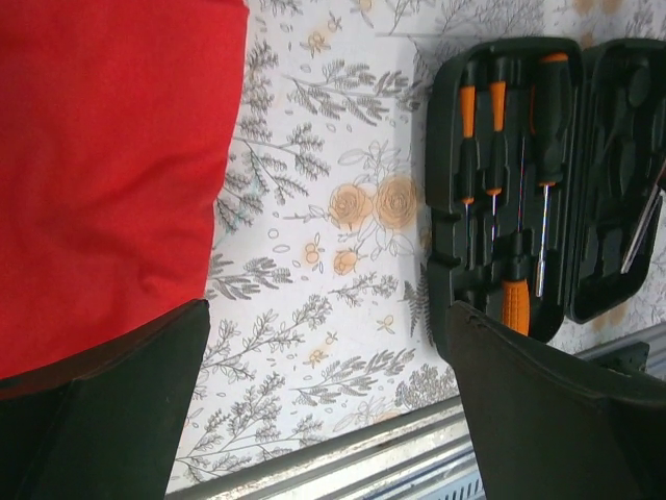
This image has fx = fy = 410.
Q: What depth does the camera see point (444, 377) at, in centimetres?
A: 36.1 cm
Q: What depth does the camera see point (238, 440) at, in centimetres?
A: 27.0 cm
Q: What depth does the camera see point (650, 282) at, in centimetres?
A: 52.8 cm
Q: What depth does the camera see point (435, 116) at, in centimetres?
A: 26.9 cm
Q: What depth does the camera see point (265, 54) at, in centimetres?
A: 22.1 cm
